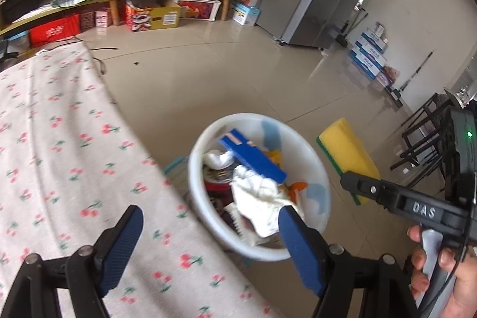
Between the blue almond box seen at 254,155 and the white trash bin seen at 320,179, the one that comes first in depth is the blue almond box.
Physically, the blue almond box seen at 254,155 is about 6.3 cm in length.
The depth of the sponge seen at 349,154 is 16.0 cm.
